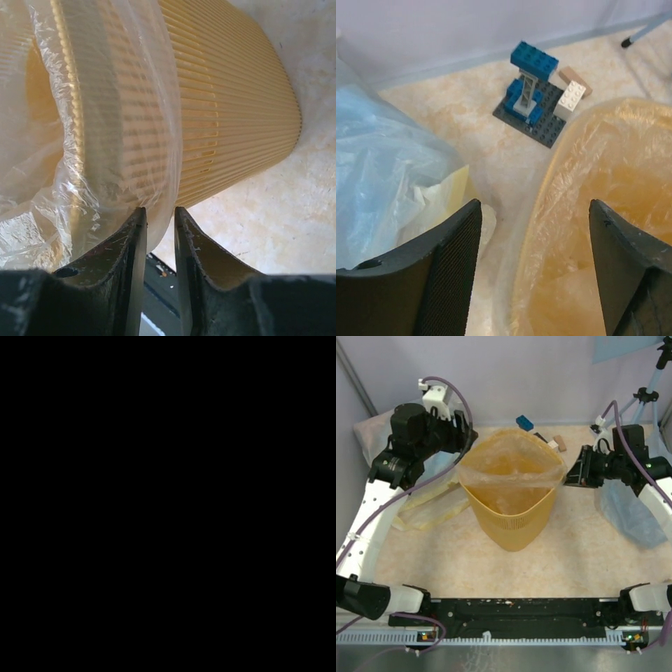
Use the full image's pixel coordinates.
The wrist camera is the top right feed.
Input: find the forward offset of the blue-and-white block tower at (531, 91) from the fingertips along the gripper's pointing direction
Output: I'd say 340mm.
